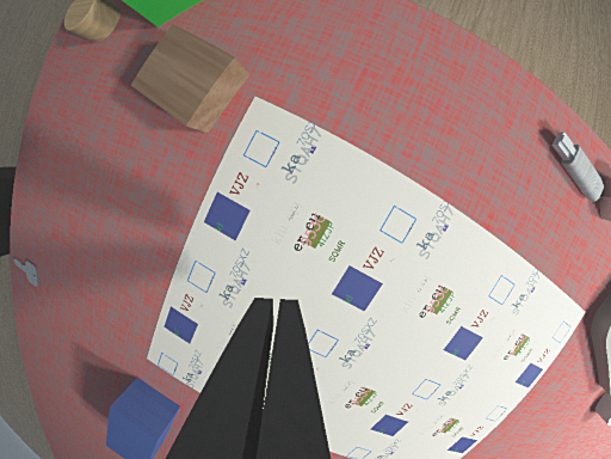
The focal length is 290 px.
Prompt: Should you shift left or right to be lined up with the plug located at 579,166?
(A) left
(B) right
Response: B

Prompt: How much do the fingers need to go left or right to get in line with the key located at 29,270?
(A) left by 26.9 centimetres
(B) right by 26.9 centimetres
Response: A

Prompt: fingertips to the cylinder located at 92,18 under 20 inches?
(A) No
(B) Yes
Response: B

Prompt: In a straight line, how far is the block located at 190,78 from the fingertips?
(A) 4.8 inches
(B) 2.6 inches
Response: A

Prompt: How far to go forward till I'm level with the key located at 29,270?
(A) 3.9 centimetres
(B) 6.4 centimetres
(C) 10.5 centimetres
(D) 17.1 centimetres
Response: B

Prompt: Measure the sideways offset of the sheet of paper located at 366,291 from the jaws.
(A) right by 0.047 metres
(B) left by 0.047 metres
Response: A

